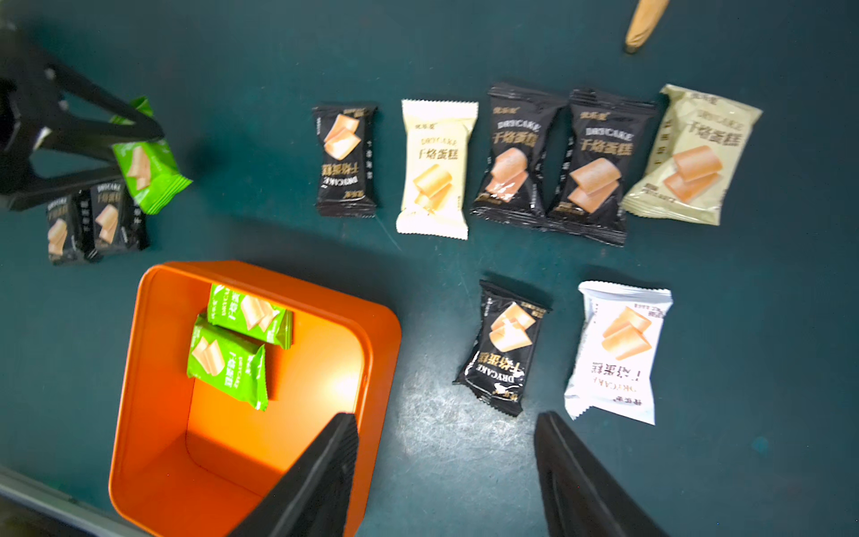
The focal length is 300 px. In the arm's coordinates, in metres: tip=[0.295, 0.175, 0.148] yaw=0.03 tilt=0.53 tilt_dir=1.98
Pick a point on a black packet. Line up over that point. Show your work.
Black packet: at (506, 346)
Going straight down, the gripper lands at: (471, 341)
Error right in the image ≈ 0.026 m
Error up in the image ≈ 0.002 m
Image right, in the arm's axes = (cos(yaw), sin(yaw)) = (cos(0.03), sin(0.03)) = (1.000, 0.030)
Image up, in the arm's axes = (-sin(yaw), cos(yaw)) = (-0.030, 1.000)
Move = error right × image right + error up × image up = 0.026 × (1.000, 0.030) + 0.002 × (-0.030, 1.000) = (0.026, 0.003) m
New position = tip + move = (0.295, 0.175) + (0.026, 0.003) = (0.321, 0.178) m
Distance to move = √(0.026² + 0.003²) = 0.026 m
Lined up before moving (within 0.02 m)? 0.026 ≥ 0.02, so no
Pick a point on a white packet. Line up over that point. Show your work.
White packet: at (618, 351)
Going straight down, the gripper lands at: (471, 341)
Error right in the image ≈ 0.098 m
Error up in the image ≈ 0.002 m
Image right, in the arm's axes = (cos(yaw), sin(yaw)) = (cos(0.03), sin(0.03)) = (1.000, 0.030)
Image up, in the arm's axes = (-sin(yaw), cos(yaw)) = (-0.030, 1.000)
Move = error right × image right + error up × image up = 0.098 × (1.000, 0.030) + 0.002 × (-0.030, 1.000) = (0.098, 0.005) m
New position = tip + move = (0.295, 0.175) + (0.098, 0.005) = (0.393, 0.180) m
Distance to move = √(0.098² + 0.005²) = 0.098 m
Lined up before moving (within 0.02 m)? 0.098 ≥ 0.02, so no
